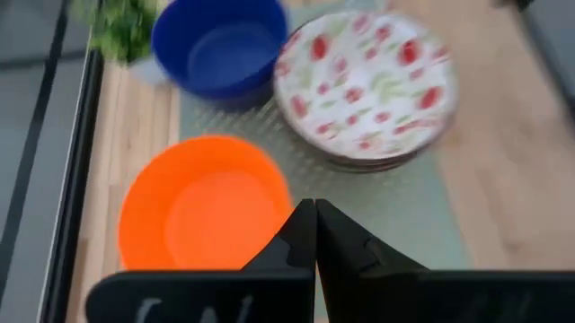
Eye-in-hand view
Prompt: Estimate the distance between the camera and the point at (169, 184).
Response: 225mm

Prompt: Please tell me the depth of the point at (119, 116) as seen from the camera.
Response: 479mm

Prompt: Estimate the distance that separates the point at (474, 48) and the point at (65, 189).
Response: 672mm

Prompt: the depth at the point at (65, 189)?
Response: 426mm

